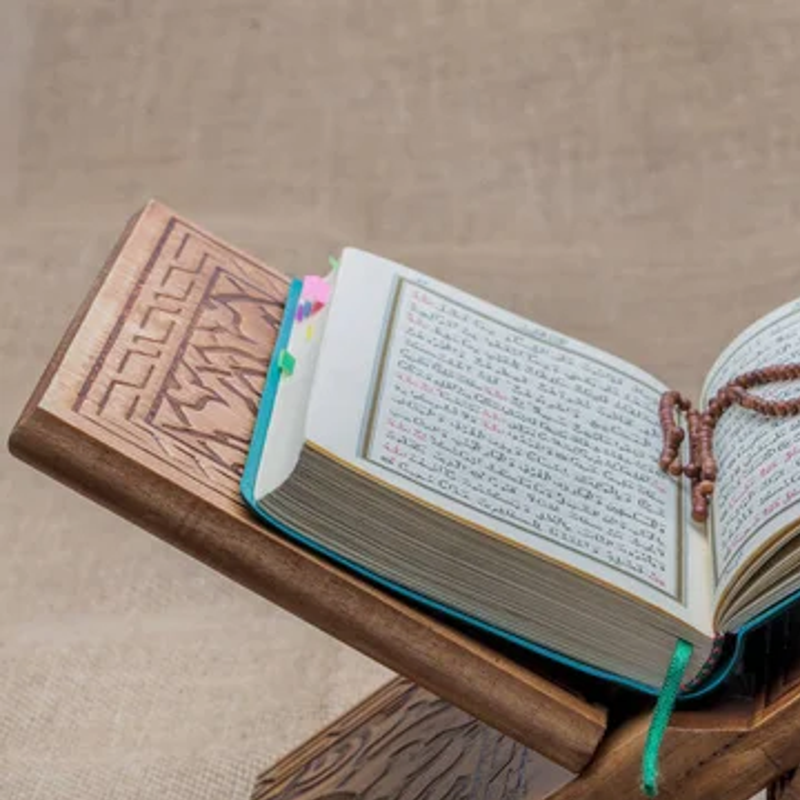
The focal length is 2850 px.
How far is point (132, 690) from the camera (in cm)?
101.1
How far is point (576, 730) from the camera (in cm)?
74.8
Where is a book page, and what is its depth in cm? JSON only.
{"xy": [501, 425], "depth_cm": 77.7}
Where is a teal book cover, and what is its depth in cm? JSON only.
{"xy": [756, 623], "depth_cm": 74.1}
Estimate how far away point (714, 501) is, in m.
0.79
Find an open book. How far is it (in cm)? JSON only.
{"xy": [576, 447], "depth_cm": 78.8}
